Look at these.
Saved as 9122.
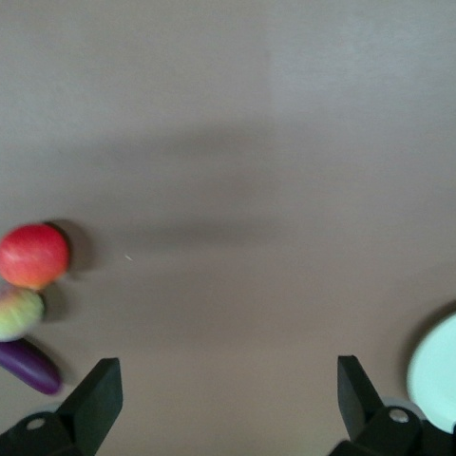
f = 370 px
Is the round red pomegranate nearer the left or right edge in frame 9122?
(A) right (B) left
B
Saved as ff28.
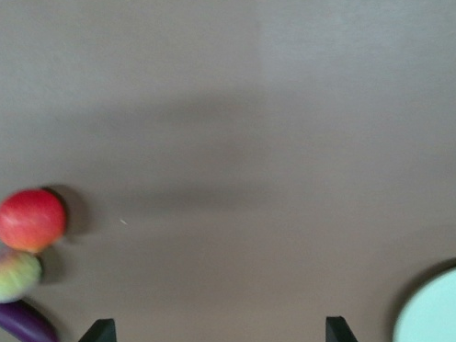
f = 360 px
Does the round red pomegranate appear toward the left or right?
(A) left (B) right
A
